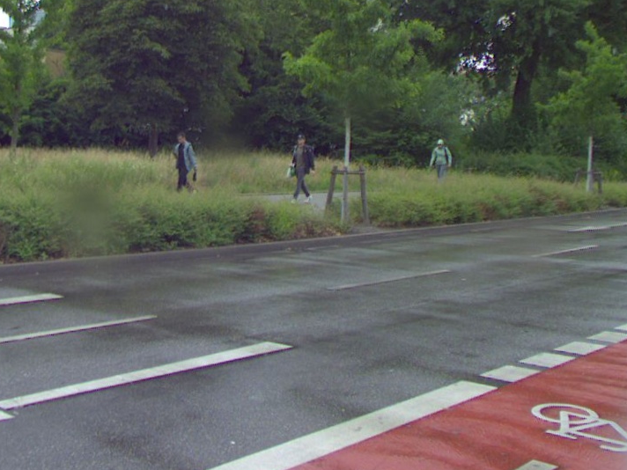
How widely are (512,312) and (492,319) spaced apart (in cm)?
58

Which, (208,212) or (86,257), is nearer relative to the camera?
(86,257)

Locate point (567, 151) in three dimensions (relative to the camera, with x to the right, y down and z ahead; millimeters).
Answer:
(12041, -4070, 47150)

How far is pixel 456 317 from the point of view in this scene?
9134 millimetres

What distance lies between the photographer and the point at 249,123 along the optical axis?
39517 mm

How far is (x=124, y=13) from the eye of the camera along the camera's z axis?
1066 inches

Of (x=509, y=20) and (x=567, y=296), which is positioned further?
(x=509, y=20)

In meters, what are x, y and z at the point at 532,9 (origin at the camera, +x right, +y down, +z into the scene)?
(9.89, -10.22, 43.78)

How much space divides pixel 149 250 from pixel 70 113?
78.0ft

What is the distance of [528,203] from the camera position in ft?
78.3

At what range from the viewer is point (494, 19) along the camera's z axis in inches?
1738

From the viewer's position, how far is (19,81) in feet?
76.6

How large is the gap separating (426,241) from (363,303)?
25.2 ft

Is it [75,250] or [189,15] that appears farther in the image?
[189,15]

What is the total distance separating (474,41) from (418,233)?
3210cm

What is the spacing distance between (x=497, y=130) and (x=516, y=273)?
37.0 meters

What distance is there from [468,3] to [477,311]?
3962 centimetres

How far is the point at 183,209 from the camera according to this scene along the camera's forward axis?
534 inches

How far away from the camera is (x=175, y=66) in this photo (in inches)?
1141

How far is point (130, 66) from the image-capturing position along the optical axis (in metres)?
32.3

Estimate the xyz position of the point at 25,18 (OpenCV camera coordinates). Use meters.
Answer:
(-7.95, -5.85, 23.28)

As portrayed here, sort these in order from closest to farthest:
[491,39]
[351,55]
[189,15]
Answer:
[351,55], [189,15], [491,39]

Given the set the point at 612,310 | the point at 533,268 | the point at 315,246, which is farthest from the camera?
the point at 315,246
